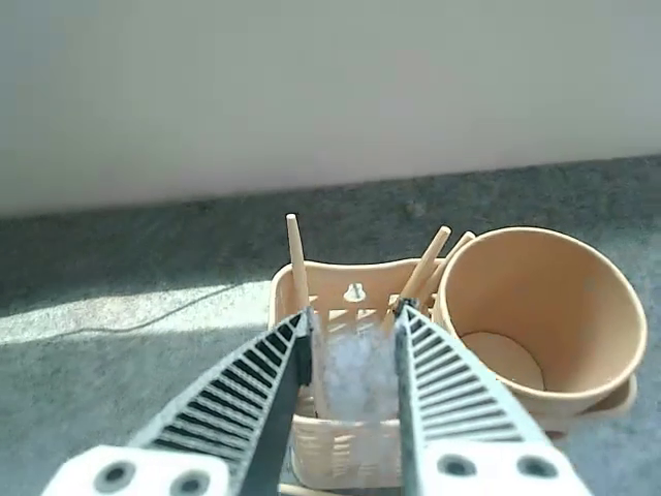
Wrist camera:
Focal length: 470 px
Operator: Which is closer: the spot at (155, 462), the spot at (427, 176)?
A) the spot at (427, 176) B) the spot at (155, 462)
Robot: B)
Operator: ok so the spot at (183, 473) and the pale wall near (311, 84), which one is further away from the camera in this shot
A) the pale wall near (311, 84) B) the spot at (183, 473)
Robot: A)
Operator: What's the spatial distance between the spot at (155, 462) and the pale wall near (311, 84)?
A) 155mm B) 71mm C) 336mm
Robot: C)
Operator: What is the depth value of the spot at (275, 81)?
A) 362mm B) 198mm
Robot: A)
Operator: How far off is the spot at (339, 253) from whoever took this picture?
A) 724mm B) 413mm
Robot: B)
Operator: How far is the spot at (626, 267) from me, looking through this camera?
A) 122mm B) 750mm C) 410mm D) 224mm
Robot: C)
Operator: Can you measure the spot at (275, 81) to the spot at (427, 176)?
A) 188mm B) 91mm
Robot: A)
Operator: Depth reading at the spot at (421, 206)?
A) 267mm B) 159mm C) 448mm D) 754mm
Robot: C)
